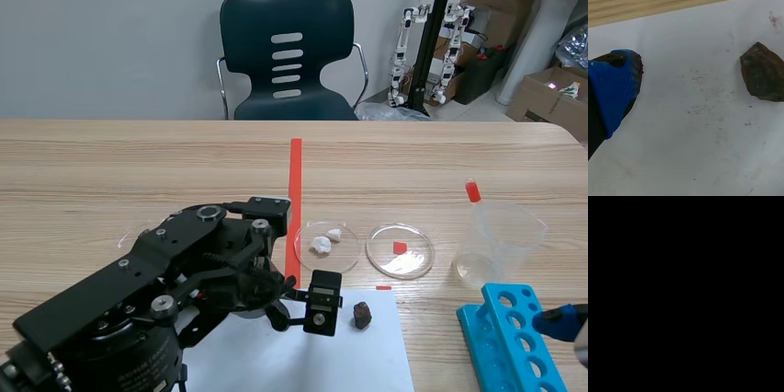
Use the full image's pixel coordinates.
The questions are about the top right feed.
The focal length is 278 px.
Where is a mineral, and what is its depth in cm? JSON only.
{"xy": [768, 74], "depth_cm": 10.8}
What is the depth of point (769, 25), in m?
0.118
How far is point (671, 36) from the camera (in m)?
0.118
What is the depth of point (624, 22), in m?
0.116
